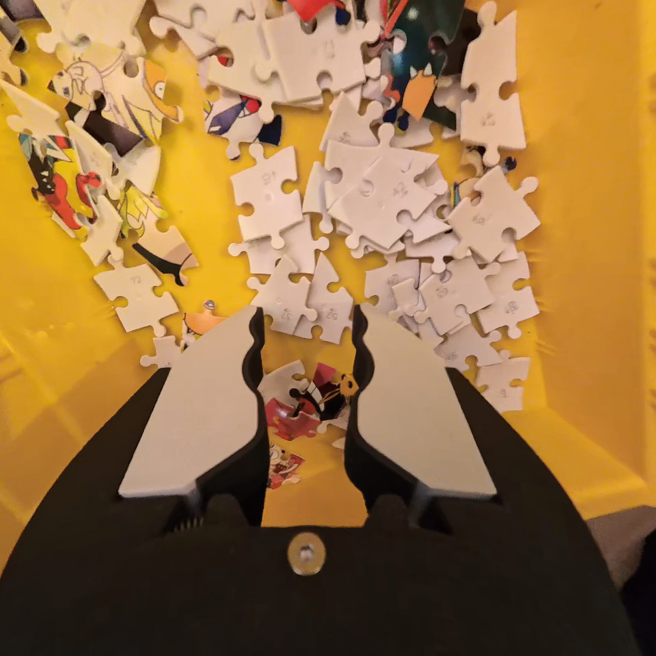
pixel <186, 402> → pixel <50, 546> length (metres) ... 0.035
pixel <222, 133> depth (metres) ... 0.119
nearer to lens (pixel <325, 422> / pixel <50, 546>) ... pixel <50, 546>
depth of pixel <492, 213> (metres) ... 0.128
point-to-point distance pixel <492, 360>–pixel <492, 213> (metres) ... 0.069
